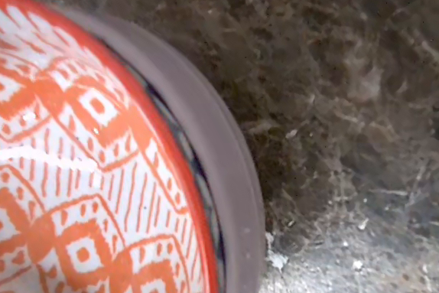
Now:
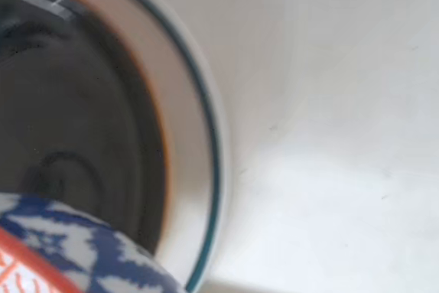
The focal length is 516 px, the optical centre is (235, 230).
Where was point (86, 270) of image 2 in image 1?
moved
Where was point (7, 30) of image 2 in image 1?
out of view
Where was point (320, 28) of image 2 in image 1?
out of view
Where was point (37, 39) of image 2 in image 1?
out of view
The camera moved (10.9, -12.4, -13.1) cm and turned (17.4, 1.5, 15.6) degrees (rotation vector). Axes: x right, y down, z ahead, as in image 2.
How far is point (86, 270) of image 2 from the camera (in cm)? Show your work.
Match in image 1: it moved, so can't triangulate
Depth by eye ≈ 8.3 cm
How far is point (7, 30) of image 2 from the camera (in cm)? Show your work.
Match in image 1: out of view, so can't triangulate
Depth by eye ≈ 21.6 cm
